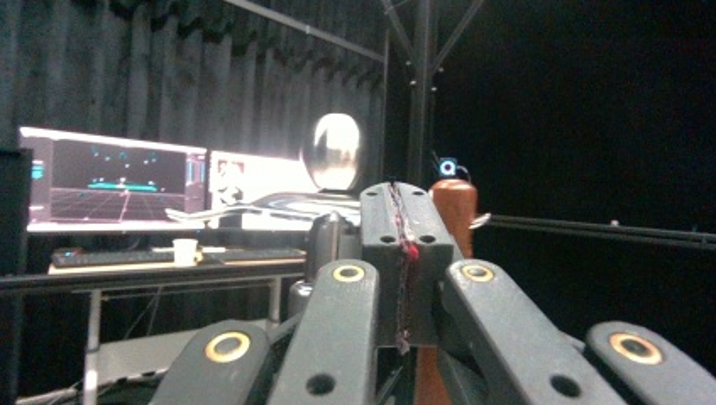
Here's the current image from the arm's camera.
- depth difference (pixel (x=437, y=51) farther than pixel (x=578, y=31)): 44.1 centimeters
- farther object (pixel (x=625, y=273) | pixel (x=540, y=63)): pixel (x=540, y=63)
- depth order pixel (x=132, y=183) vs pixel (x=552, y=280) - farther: pixel (x=132, y=183)
